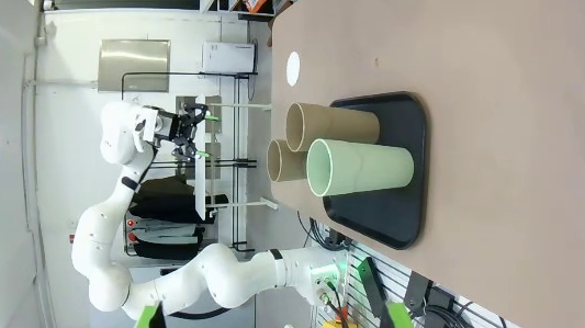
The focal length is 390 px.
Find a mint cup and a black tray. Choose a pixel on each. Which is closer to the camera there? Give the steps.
Mint cup: at (342, 167), depth: about 55.1 cm
Black tray: at (389, 215), depth: about 67.2 cm
Compare the depths: 55.1 < 67.2
Closer: mint cup
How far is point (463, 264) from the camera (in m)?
0.50
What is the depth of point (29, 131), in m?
3.79
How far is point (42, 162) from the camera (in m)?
4.09
